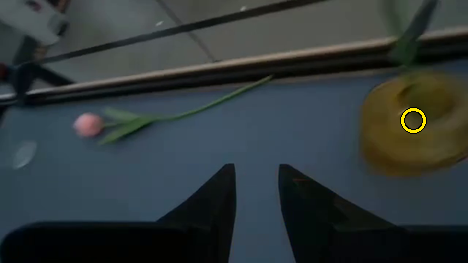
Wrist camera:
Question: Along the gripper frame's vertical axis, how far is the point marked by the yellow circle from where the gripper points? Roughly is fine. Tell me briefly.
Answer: 1 centimeter up in the wrist view.

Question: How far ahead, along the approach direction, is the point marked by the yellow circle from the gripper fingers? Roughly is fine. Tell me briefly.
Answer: About 4 centimeters along the axis.

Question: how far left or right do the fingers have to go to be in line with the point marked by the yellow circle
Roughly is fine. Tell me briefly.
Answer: About 10 centimeters to the right.

